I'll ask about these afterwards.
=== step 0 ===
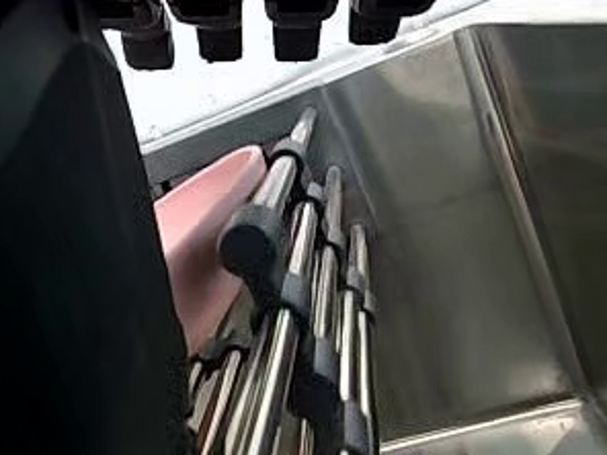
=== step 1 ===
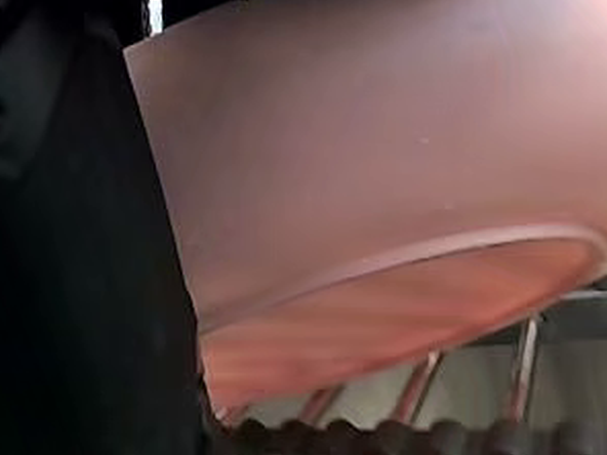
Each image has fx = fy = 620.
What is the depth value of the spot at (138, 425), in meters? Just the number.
0.064
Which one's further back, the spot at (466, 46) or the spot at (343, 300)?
spot at (343, 300)
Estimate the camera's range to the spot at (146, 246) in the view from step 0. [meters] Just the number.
0.065
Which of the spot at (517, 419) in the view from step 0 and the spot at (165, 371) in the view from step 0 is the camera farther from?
spot at (517, 419) in the view from step 0
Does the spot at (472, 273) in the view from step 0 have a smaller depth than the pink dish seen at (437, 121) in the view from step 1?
No
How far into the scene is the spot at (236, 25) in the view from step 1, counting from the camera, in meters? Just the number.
0.093
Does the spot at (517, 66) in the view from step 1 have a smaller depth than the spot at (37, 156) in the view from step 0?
No
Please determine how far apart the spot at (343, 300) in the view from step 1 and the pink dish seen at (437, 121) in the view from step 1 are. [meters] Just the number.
0.041
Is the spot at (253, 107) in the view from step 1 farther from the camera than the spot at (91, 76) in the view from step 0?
Yes
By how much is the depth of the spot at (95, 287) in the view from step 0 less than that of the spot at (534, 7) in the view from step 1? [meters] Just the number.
0.038
